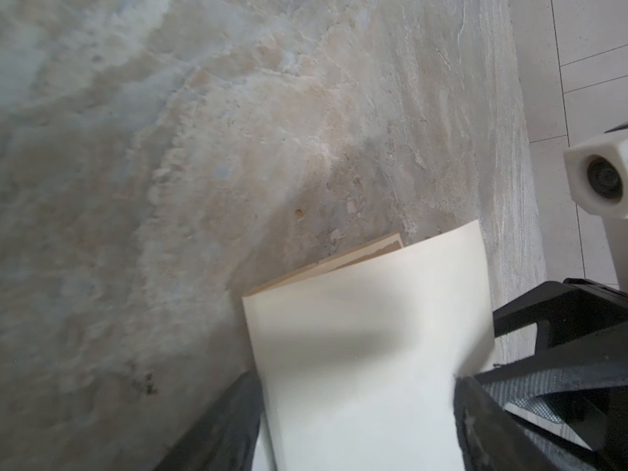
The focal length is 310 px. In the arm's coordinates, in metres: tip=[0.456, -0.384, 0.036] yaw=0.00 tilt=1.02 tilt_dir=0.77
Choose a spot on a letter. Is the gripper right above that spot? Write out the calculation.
Letter: at (362, 337)
Spot straight below the gripper: (316, 378)
Offset right in the image ≈ 0.012 m
Offset up in the image ≈ 0.011 m
Image right, in the arm's axes = (cos(yaw), sin(yaw)) = (cos(0.00), sin(0.00)) = (1.000, 0.000)
Image up, in the arm's axes = (-sin(yaw), cos(yaw)) = (0.000, 1.000)
Move = offset right · image right + offset up · image up = 0.012 · (1.000, 0.000) + 0.011 · (0.000, 1.000) = (0.012, 0.011) m
Target = tip + move = (0.456, -0.384) + (0.012, 0.011) = (0.468, -0.373) m
Length of the move = √(0.012² + 0.011²) = 0.016 m
Lined up (within 0.02 m)? 0.016 < 0.02, so yes
